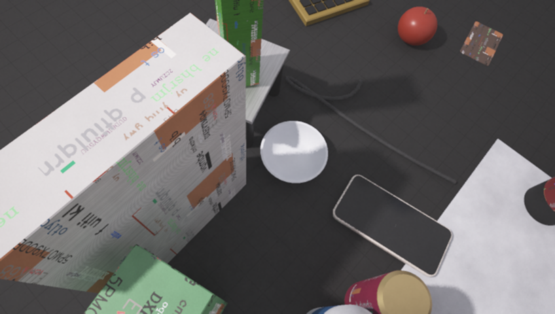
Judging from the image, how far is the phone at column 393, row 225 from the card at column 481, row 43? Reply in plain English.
About 39.2 cm, straight-line.
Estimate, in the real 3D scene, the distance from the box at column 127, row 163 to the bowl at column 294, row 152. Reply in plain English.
Approximately 33.0 cm.
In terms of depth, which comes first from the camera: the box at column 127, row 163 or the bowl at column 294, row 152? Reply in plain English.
Looks like the box.
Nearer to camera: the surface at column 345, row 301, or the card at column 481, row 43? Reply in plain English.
Pretty sure it's the surface at column 345, row 301.
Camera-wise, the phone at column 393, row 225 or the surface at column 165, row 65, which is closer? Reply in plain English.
Should be the surface at column 165, row 65.
